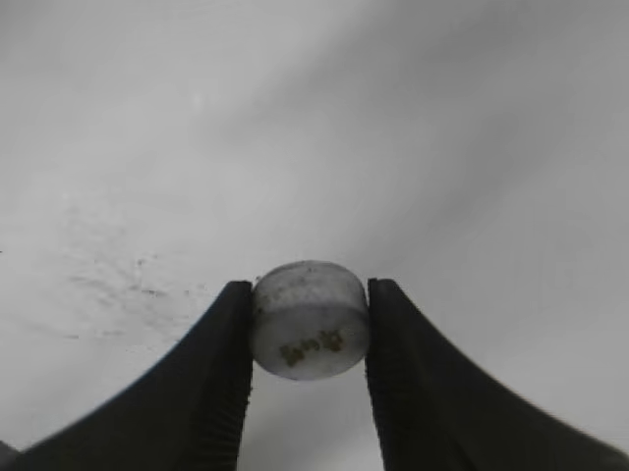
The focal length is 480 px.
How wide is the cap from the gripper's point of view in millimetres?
To fit around the cap, the fingers should spread 26 mm.
